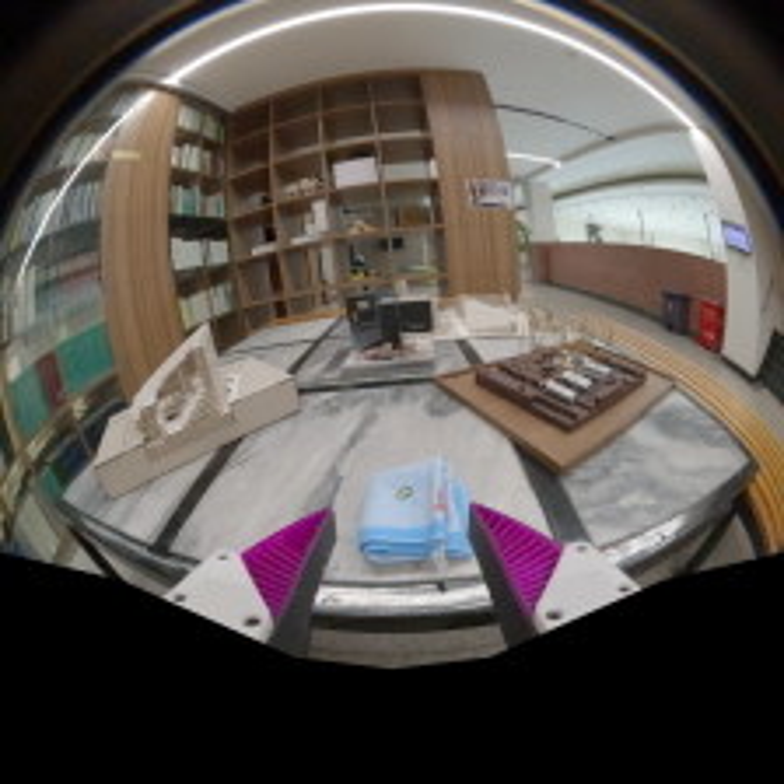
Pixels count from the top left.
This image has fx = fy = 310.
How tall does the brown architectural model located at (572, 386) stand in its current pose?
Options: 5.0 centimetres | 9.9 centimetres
5.0 centimetres
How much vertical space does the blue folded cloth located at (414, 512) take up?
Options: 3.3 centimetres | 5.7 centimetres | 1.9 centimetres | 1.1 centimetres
5.7 centimetres
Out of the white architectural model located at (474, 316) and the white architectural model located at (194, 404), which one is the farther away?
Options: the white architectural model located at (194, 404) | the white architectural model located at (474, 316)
the white architectural model located at (474, 316)
